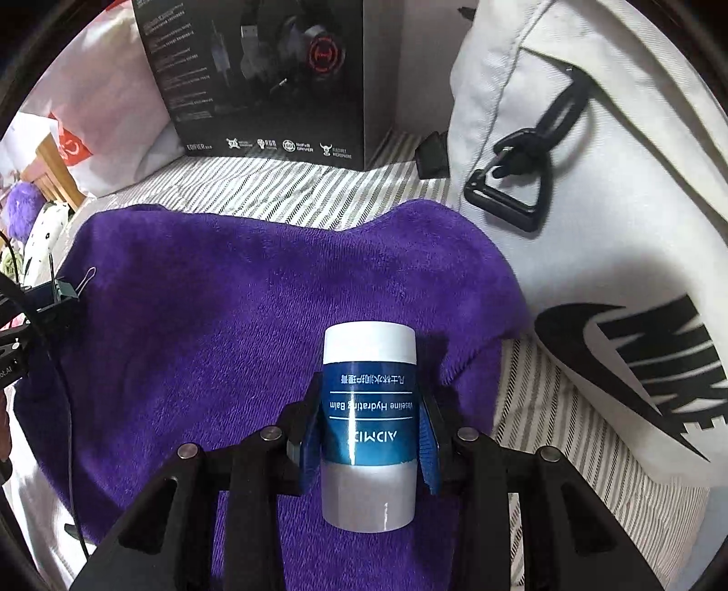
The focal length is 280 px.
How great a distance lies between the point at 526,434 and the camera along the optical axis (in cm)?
11.8

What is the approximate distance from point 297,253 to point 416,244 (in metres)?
0.056

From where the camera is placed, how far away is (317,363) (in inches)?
5.10

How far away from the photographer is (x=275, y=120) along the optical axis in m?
0.173

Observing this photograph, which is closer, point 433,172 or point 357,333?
point 357,333

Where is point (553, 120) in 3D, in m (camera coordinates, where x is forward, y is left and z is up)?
(0.061, -0.060, 0.062)

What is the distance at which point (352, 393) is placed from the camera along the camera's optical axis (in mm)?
88

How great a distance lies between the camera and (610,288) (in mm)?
73

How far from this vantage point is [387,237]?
4.91 inches

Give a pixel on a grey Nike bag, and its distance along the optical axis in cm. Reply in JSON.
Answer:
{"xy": [592, 205], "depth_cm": 6.7}

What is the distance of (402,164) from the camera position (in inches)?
8.23

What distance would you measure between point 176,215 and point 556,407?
0.820ft

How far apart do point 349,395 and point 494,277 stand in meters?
0.072

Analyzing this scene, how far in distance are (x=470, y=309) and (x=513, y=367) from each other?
2.16 inches

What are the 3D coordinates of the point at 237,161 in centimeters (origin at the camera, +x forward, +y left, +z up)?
(21.6, 12.5, 14.0)

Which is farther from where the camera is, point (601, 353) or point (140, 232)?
point (140, 232)

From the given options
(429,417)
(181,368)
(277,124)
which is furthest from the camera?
(277,124)

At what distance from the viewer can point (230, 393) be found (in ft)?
0.402
